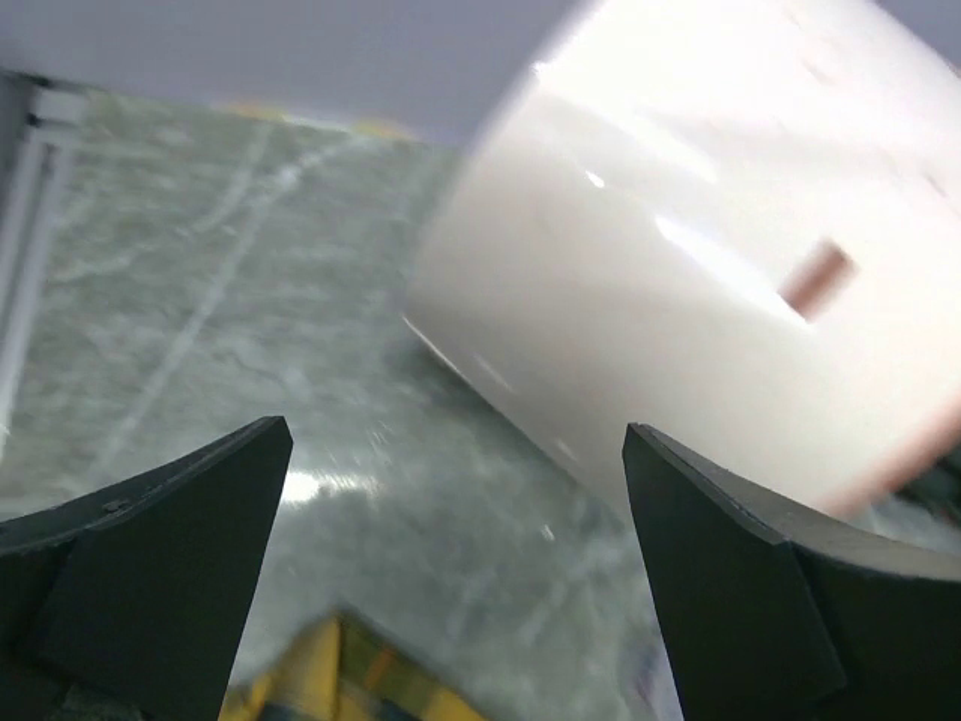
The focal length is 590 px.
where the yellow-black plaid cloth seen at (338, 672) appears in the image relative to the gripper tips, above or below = Below.
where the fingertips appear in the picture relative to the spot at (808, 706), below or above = Above.
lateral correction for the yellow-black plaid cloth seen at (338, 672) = Left.
